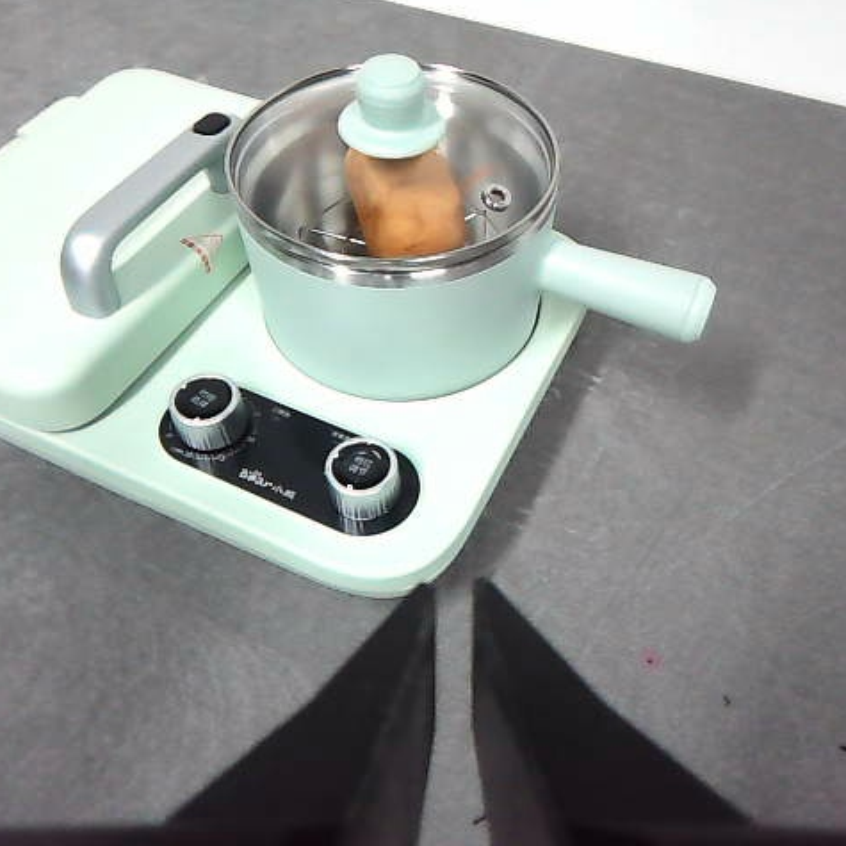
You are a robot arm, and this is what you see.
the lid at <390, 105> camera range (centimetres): 34.6
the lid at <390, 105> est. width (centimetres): 10.2
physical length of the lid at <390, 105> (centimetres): 15.1
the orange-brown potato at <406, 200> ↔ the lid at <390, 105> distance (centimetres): 4.3
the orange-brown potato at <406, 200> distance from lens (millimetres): 374
